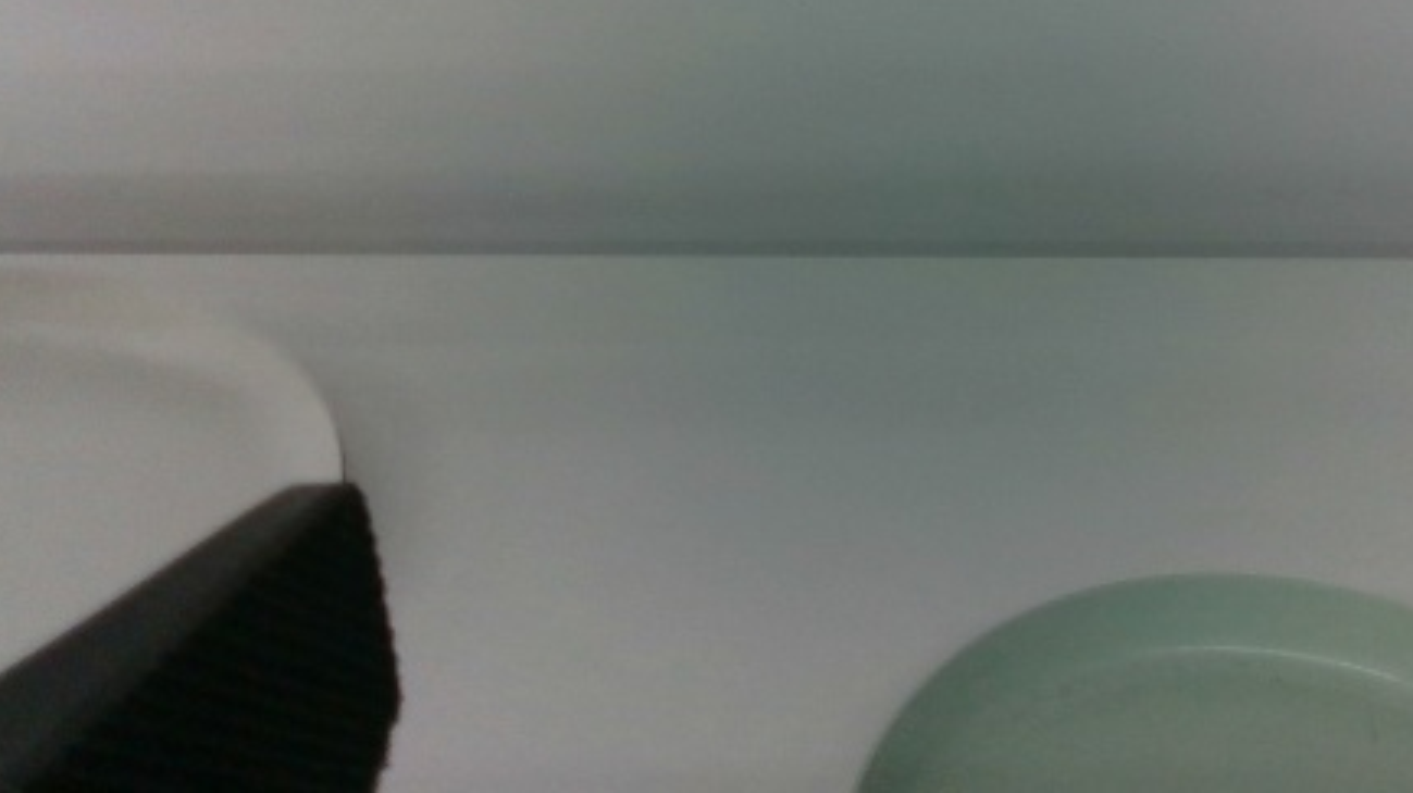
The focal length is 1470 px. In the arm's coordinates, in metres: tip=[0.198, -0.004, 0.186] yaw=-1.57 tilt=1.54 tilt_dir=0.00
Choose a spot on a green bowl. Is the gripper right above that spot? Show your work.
Green bowl: pixel (1244, 690)
Where the gripper would land: below the image
Offset right in the image ≈ 0.084 m
Offset up in the image ≈ 0.222 m
Image right, in the arm's axes = (cos(yaw), sin(yaw)) = (cos(-1.57), sin(-1.57)) = (0.001, -1.000)
Image up, in the arm's axes = (-sin(yaw), cos(yaw)) = (1.000, 0.001)
Move = offset right × image right + offset up × image up = 0.084 × (0.001, -1.000) + 0.222 × (1.000, 0.001) = (0.222, -0.084) m
New position = tip + move = (0.198, -0.004) + (0.222, -0.084) = (0.420, -0.088) m
Distance to move = √(0.222² + (-0.084)²) = 0.237 m
Lined up (within 0.02 m)? 0.237 ≥ 0.02, so no
